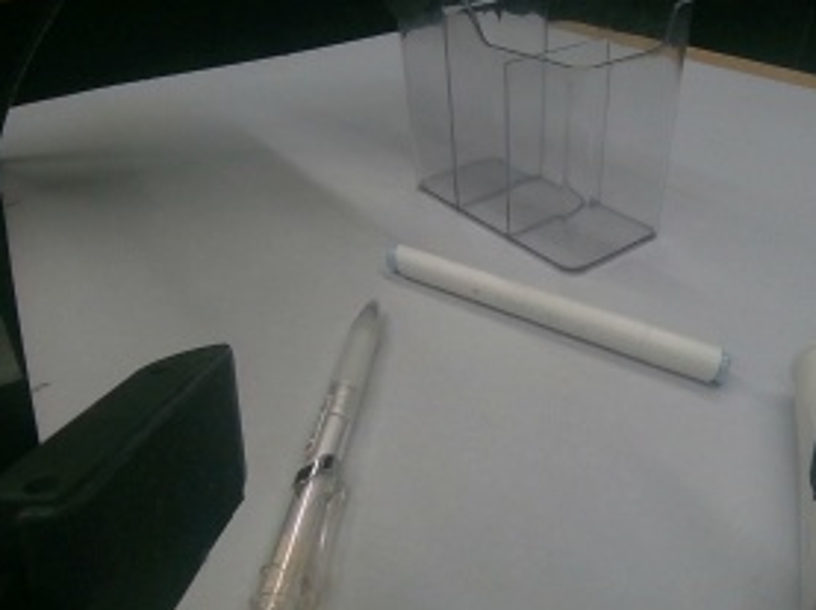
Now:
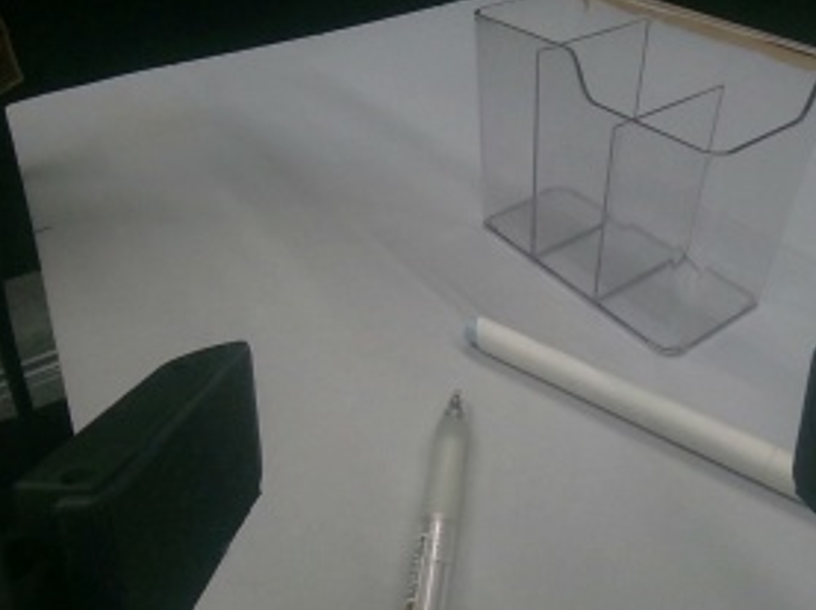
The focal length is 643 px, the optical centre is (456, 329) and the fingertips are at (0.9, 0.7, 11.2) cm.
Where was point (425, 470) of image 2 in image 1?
[339, 356]
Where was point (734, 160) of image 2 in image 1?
[602, 75]
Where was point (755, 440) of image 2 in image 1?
[635, 322]
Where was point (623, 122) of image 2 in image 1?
[512, 59]
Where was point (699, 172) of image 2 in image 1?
[574, 90]
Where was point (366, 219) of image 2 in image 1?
[313, 188]
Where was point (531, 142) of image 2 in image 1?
[447, 98]
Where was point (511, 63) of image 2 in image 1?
[428, 36]
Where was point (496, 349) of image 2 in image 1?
[412, 270]
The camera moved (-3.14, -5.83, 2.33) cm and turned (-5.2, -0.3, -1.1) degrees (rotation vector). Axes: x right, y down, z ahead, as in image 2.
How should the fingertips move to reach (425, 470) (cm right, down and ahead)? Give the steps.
Match in image 1: (339, 356)
Lens distortion: small
Without the rotation = (339, 356) rotated by (5.2, 0.3, 1.1) degrees = (342, 295)
Disparity in y = 295 − 470 = -175 px
Pixels from centre = 295 − 329 = -34 px
Depth = (focal length × move down − pixels from centre × move ahead) ÷ disparity = (643 × (-5.83) − (-34) × 2.33) ÷ (-175) = (-3748.69 − (-79.22)) ÷ (-175) = -3669.47 ÷ (-175) = 21.0 cm
Right of the camera = (x − centre x) × depth ÷ focal length = (425 − 456) × 21.0 ÷ 643 = -1.0 cm
Down from the camera = (y − centre y) × depth ÷ focal length = (470 − 329) × 21.0 ÷ 643 = 4.6 cm
Offset = (right, down, depth) − fingertips = (-1.0, 4.6, 21.0) − (0.9, 0.7, 11.2) = (-1.9, 3.9, 9.8) cm
Would closing now pinch that exact spot? no
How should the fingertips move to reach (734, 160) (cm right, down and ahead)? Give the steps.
Match in image 1: (602, 75)
Lens distortion: small
Without the rotation = (602, 75) rotated by (5.2, 0.3, 1.1) degrees = (617, 8)
Disparity in y = 8 − 160 = -152 px
Pixels from centre = 8 − 329 = -321 px
Depth = (focal length × move down − pixels from centre × move ahead) ÷ disparity = (643 × (-5.83) − (-321) × 2.33) ÷ (-152) = (-3748.69 − (-747.93)) ÷ (-152) = -3000.76 ÷ (-152) = 19.7 cm
Right of the camera = (x − centre x) × depth ÷ focal length = (734 − 456) × 19.7 ÷ 643 = 8.5 cm
Down from the camera = (y − centre y) × depth ÷ focal length = (160 − 329) × 19.7 ÷ 643 = -5.2 cm
Offset = (right, down, depth) − fingertips = (8.5, -5.2, 19.7) − (0.9, 0.7, 11.2) = (7.6, -5.9, 8.5) cm
Would closing now pinch that exact spot? no
